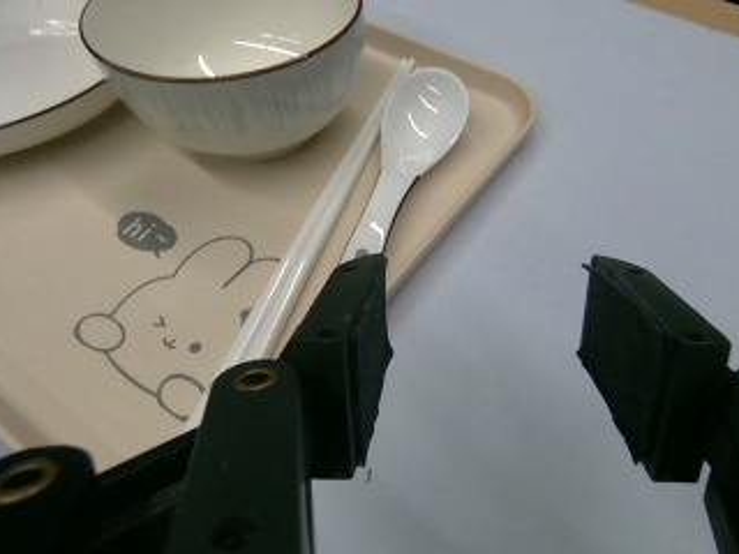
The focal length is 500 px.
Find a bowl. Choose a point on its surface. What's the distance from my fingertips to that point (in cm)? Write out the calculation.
Where the fingertips would meet: pixel (482, 306), depth: about 11.2 cm
Bowl: pixel (248, 93), depth: about 18.9 cm
Forward = object depth - fingertip depth = 18.9 - 11.2 = 7.7 cm
Right of the fingertips: about -8.2 cm
Down from the fingertips: about -7.6 cm
Straight-line distance = sqrt(forward^2 + right^2 + down^2) = sqrt(7.7^2 + (-8.2)^2 + (-7.6)^2) = 13.6 cm
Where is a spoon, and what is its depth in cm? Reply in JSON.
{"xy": [428, 107], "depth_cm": 25.4}
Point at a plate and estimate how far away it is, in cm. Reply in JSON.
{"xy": [31, 86], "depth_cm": 27.8}
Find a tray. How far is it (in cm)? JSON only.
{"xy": [125, 234], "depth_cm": 22.2}
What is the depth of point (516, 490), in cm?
16.7
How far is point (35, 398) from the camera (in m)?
0.179
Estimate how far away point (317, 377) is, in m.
0.075
